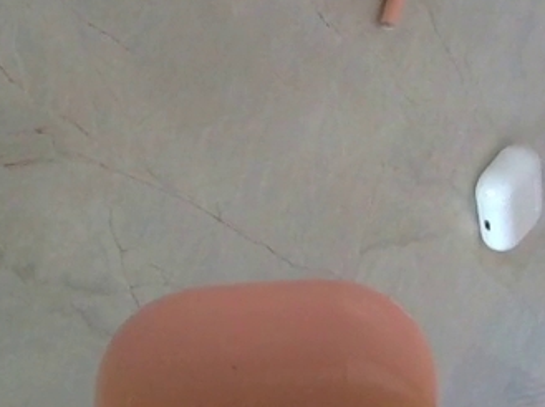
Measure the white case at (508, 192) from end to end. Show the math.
Physical size ≈ 5.8 cm
Edges: (508, 146), (508, 248)
Size in the image = 248 − 146 = 102 px
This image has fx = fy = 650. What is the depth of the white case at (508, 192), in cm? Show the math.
Distance = focal length × physical size ÷ size in the image = 650 × 5.8 ÷ 102 = 37.0 cm
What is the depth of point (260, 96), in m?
0.23
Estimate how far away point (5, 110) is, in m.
0.17
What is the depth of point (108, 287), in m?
0.21
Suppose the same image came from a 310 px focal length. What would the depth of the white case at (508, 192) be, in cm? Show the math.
Distance = focal length × physical size ÷ size in the image = 310 × 5.8 ÷ 102 = 17.6 cm
